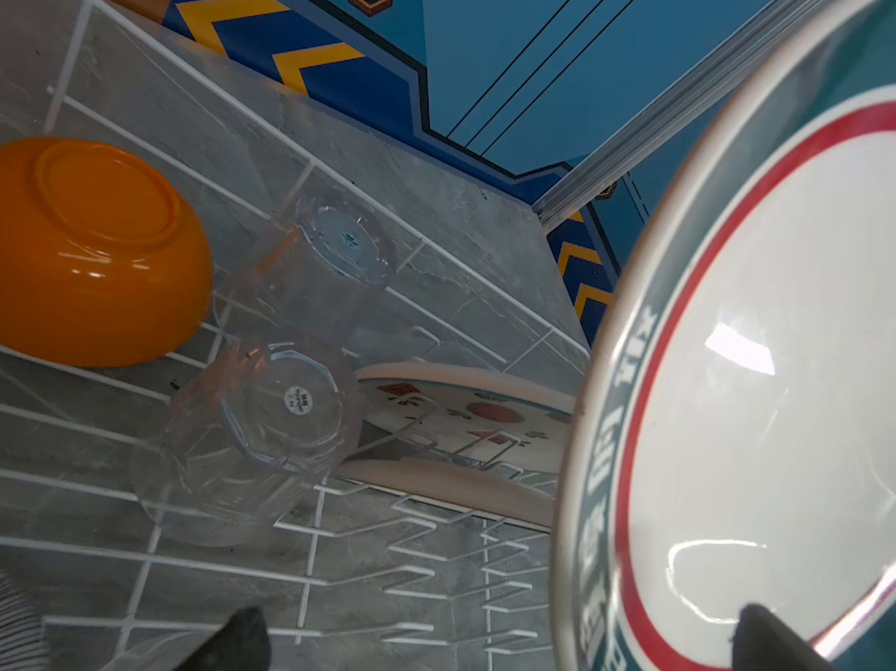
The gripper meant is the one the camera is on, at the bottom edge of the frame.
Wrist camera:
Compute the lateral displacement of the upturned orange bowl at 62,250 from the center of the fingertips. Give it in mm. Maybe 191 mm to the left.
Please tell me how far I should go up or down in the end effector's frame to center on the upturned orange bowl at 62,250. Give it in mm. Just 35 mm up.
How far away from the viewer does the upturned orange bowl at 62,250 sit? Give it in mm. Somewhere near 209 mm.
